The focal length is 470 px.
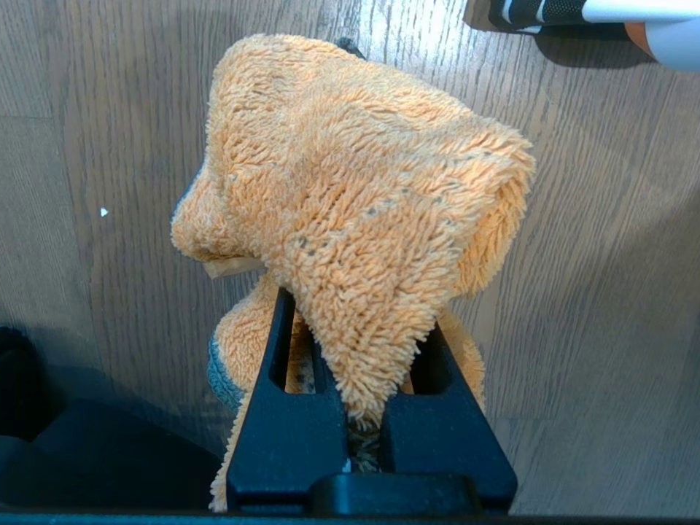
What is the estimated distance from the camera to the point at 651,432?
1.804ft

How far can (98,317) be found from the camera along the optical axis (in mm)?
450

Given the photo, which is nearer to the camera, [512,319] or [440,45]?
[440,45]

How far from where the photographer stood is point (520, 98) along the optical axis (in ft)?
1.28

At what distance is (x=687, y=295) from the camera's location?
1.579 feet

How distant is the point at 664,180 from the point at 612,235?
2.35 inches

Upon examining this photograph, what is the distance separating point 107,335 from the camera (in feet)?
1.50

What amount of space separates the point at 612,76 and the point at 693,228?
0.541 feet

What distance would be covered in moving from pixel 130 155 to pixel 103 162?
0.03m

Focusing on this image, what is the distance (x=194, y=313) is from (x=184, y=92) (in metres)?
0.20

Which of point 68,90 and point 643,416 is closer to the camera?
point 68,90

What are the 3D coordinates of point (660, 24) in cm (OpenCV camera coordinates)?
(15.8, -12.2, 25.9)

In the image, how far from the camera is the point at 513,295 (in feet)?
1.52

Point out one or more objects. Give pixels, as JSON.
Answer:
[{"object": "fuzzy orange cloth", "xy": [349, 181]}]

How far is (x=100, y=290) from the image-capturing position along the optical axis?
43.8cm

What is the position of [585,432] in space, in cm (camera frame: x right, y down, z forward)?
(25.5, 18.7, 54.3)

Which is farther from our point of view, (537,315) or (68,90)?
(537,315)

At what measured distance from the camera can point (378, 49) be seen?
36.8cm
